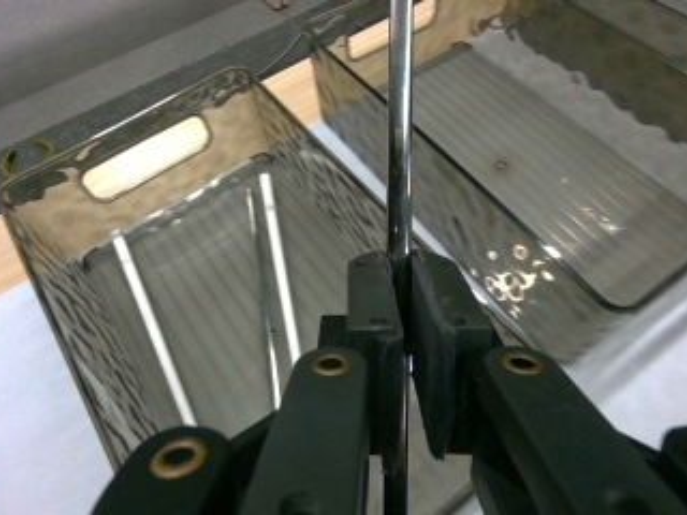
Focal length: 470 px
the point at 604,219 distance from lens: 29.4 centimetres
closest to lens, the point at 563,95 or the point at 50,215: the point at 50,215
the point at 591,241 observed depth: 28.7 centimetres
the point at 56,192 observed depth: 27.7 centimetres
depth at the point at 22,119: 151.1 centimetres
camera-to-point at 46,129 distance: 147.2 centimetres
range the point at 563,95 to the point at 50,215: 35.6 centimetres
